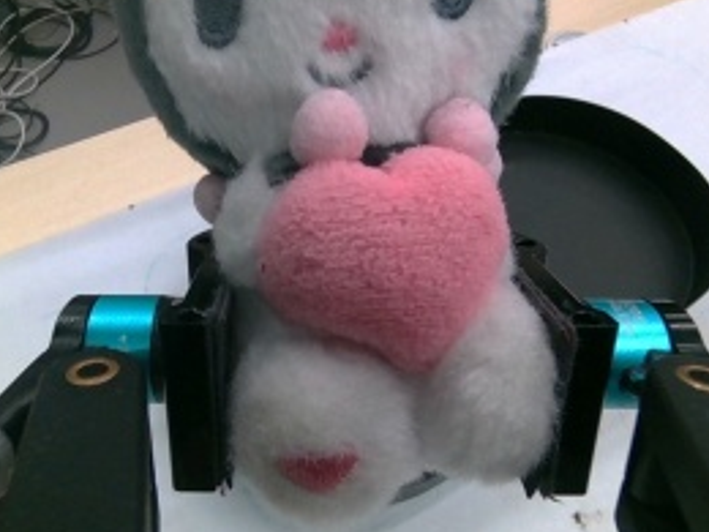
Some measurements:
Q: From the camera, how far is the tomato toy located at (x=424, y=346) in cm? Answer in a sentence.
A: I can't tell, because I don't see any tomato toy.
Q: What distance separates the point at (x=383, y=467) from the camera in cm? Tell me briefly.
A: Estimated at 5.6 centimetres.
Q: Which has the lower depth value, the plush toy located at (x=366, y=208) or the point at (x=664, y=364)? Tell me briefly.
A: the plush toy located at (x=366, y=208)
